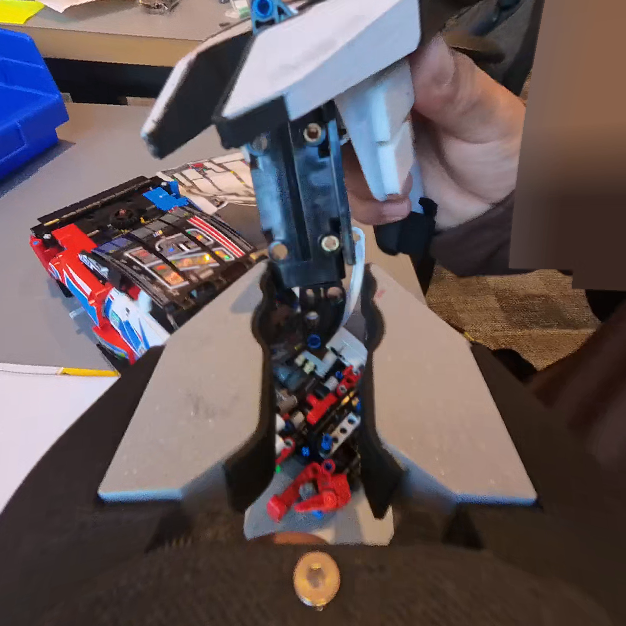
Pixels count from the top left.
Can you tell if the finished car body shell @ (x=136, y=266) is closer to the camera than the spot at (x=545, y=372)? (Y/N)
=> Y
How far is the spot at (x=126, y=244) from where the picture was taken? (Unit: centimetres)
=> 26.2 centimetres
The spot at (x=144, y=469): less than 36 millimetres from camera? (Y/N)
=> N
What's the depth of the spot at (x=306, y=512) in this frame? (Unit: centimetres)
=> 22.7 centimetres
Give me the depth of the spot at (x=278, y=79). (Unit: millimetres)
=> 80 millimetres
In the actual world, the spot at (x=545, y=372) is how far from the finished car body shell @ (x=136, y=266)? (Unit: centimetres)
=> 30.2 centimetres
